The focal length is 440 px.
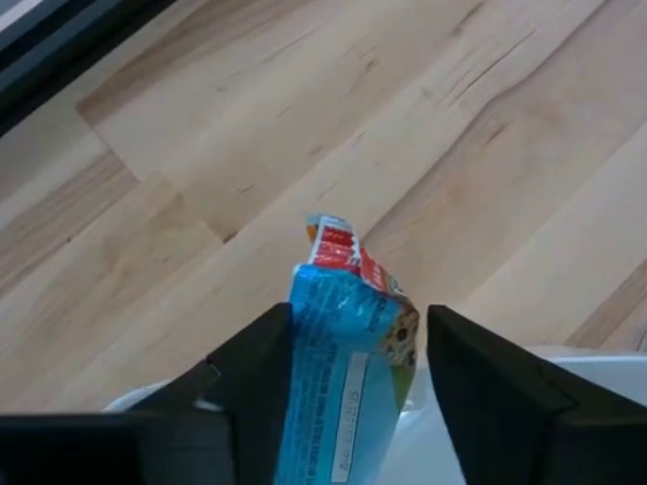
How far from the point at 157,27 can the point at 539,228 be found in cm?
19.3

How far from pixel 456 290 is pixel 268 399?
0.13 m

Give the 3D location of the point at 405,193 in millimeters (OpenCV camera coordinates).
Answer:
(36, -22, 194)

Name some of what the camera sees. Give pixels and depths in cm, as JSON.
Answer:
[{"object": "bright blue granola bar", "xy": [344, 353], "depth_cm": 10.5}]

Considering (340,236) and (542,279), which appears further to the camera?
(542,279)

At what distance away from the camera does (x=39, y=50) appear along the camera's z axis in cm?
16.8

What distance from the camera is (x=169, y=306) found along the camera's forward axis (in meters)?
0.18

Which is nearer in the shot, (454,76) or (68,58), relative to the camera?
(68,58)

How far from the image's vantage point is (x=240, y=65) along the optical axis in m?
0.19

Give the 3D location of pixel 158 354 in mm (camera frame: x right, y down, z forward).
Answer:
(-68, 47, 179)

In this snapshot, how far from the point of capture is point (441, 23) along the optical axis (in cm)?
20.3

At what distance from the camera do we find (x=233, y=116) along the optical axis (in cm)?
19.1

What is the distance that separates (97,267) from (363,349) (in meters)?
0.13

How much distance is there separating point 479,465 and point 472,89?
0.17 meters

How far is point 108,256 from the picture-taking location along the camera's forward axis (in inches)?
7.15

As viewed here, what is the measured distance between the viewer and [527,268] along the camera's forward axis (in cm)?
19.5

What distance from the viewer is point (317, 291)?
0.332 ft

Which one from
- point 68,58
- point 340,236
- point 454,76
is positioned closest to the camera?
point 340,236
